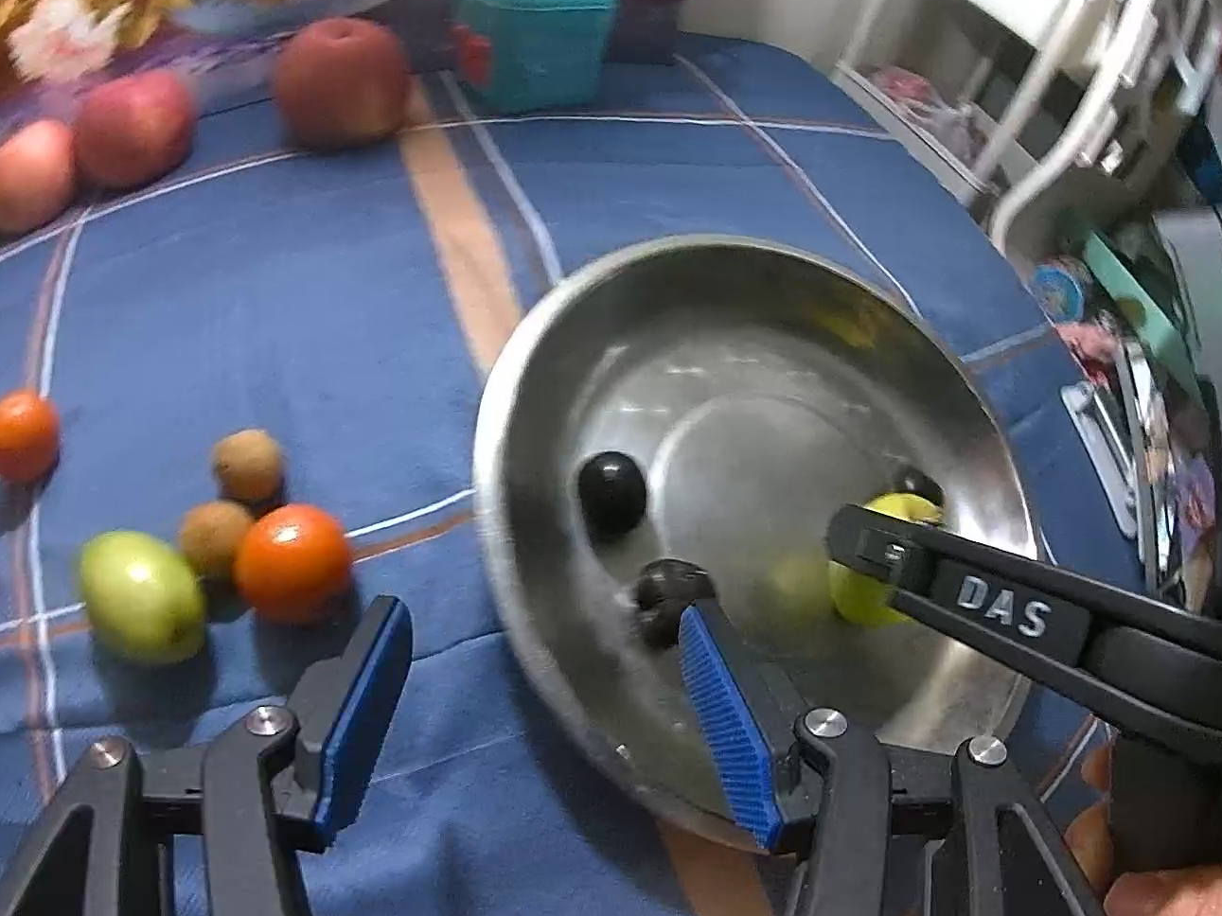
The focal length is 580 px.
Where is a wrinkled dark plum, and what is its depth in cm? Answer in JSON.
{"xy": [667, 594], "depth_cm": 17.1}
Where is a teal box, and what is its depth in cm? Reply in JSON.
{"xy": [535, 36], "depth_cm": 26.7}
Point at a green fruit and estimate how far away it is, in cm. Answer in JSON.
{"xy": [142, 608], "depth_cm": 13.2}
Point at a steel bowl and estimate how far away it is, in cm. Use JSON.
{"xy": [530, 396], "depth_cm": 18.7}
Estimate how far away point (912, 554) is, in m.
0.101
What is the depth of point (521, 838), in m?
0.146
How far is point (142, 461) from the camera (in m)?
0.184
